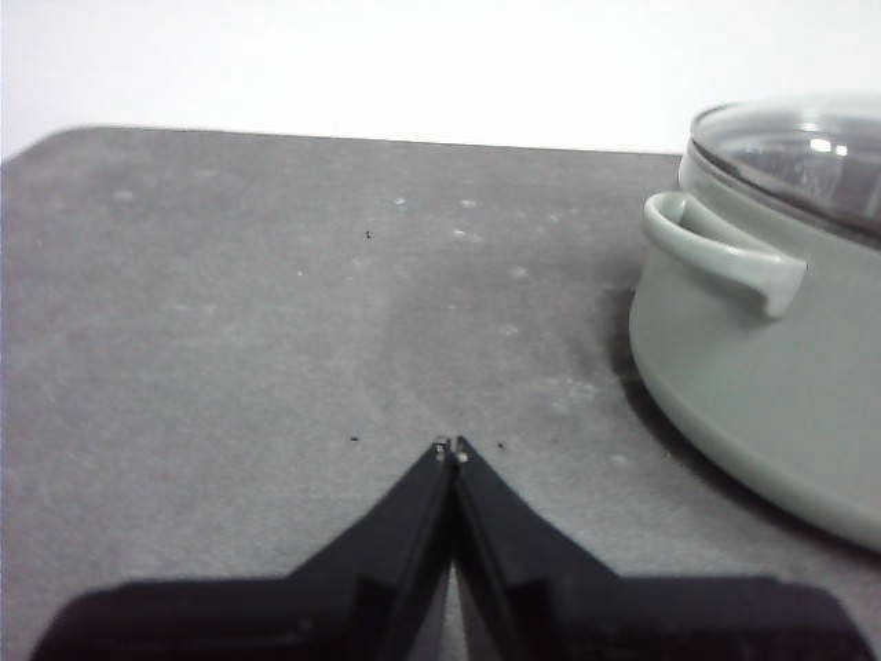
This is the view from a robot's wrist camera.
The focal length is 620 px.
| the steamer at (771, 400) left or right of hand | Right |
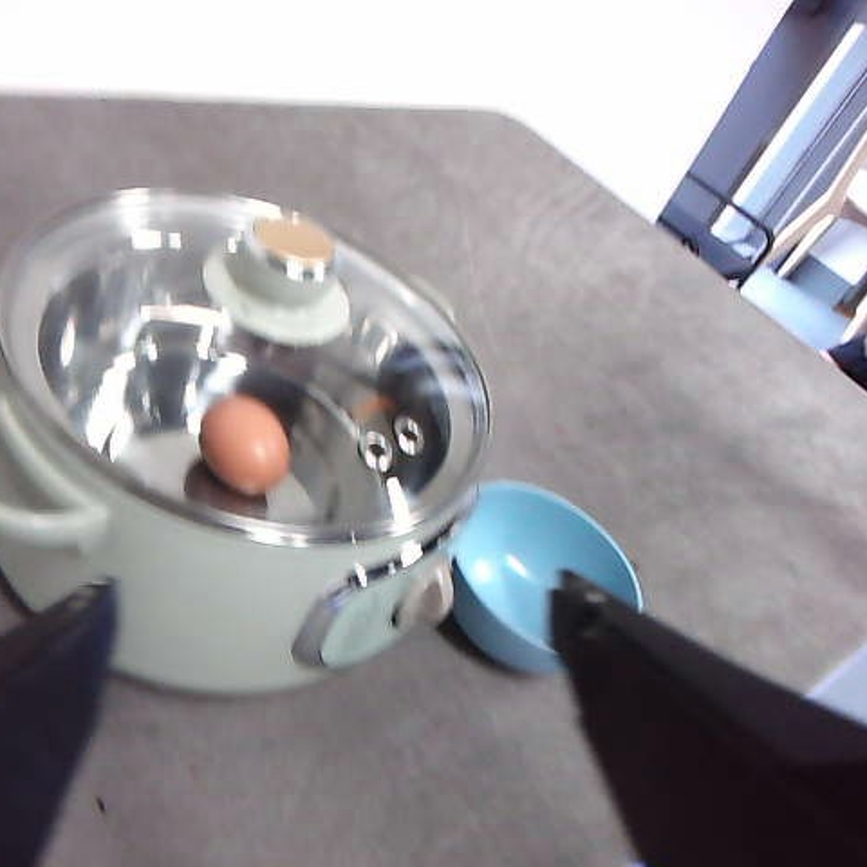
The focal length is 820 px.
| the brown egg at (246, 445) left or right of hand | Left |
